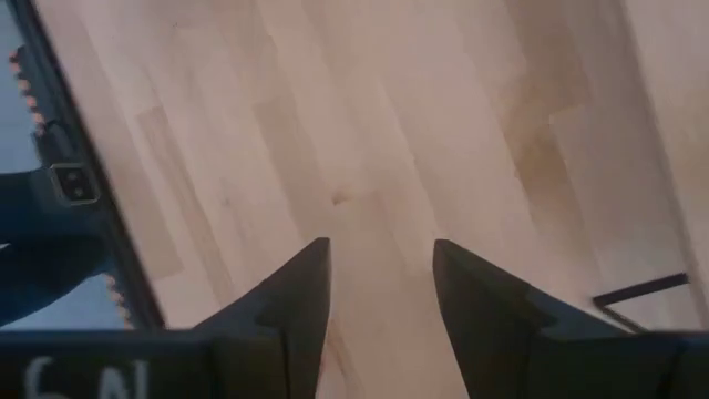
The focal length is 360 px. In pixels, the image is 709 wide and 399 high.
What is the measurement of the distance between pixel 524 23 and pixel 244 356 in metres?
0.409

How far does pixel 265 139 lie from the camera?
382 millimetres

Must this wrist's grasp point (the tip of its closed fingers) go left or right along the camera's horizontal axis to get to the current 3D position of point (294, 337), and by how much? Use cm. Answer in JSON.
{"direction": "left", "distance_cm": 2.2}

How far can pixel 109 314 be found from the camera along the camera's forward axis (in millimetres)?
400

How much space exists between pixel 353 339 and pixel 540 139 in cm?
28.8

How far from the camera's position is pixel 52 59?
39.2 cm

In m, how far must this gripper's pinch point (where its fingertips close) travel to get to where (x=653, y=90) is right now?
0.217

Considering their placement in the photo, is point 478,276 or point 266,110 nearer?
point 478,276

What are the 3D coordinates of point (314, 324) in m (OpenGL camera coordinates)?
(-0.010, -0.028, -0.082)

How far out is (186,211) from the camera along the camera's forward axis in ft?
1.294

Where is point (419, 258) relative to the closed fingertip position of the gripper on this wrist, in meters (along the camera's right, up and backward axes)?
(0.056, -0.044, -0.270)

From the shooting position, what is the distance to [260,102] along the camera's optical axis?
1.245 ft

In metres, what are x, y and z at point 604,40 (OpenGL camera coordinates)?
(0.245, 0.158, -0.350)

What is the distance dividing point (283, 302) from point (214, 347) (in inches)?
1.19

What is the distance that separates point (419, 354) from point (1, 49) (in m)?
0.568

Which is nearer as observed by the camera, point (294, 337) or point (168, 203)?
point (294, 337)

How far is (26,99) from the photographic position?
0.393 m

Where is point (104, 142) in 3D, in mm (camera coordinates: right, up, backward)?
(-280, 64, -395)

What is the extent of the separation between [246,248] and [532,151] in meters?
0.319

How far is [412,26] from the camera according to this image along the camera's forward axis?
1.189 ft

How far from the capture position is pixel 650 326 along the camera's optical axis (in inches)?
14.45

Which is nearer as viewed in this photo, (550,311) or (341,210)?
(550,311)

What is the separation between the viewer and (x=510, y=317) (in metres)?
0.066

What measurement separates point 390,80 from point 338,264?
201 mm

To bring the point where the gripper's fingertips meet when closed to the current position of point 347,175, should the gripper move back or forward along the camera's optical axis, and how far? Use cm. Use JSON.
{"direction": "forward", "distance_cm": 27.0}
